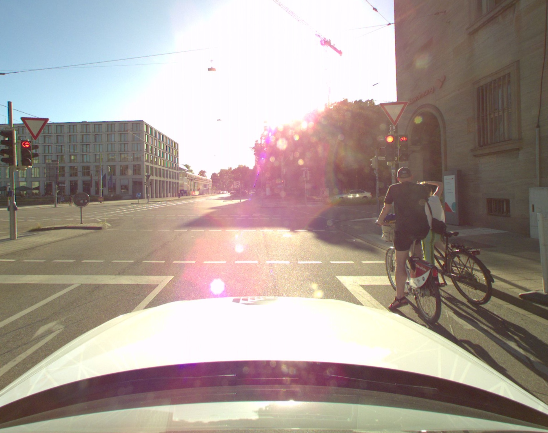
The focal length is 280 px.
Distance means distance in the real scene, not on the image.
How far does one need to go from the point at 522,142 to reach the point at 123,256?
11.1m

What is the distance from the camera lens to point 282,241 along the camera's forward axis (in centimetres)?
906

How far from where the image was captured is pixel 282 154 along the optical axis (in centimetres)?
4656

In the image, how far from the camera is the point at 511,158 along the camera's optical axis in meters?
8.60

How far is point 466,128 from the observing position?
401 inches

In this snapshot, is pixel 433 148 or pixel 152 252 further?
pixel 433 148

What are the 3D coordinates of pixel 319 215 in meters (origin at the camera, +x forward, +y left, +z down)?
(17.49, -2.65, -0.08)

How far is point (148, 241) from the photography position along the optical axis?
8595 mm

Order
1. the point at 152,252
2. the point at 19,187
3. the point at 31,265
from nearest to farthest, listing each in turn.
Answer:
the point at 31,265 → the point at 152,252 → the point at 19,187

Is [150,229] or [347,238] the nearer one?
[347,238]

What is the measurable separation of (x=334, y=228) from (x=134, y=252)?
26.1 ft

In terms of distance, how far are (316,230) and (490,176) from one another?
5.86 metres

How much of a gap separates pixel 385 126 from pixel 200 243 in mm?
44657

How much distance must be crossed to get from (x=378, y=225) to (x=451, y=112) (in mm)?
8953

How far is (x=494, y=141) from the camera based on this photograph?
358 inches

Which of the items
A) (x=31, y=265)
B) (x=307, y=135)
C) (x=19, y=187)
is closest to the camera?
(x=31, y=265)

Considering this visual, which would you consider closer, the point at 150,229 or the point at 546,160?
the point at 546,160

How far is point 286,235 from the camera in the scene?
1007cm

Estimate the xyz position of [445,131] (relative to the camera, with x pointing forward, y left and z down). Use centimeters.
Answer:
(1120, -656, -327)

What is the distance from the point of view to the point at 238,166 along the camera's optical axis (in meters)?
74.9

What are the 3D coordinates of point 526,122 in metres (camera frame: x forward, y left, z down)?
(8.05, -6.81, -2.54)

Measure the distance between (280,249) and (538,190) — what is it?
6616 mm

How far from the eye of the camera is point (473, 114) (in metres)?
9.81
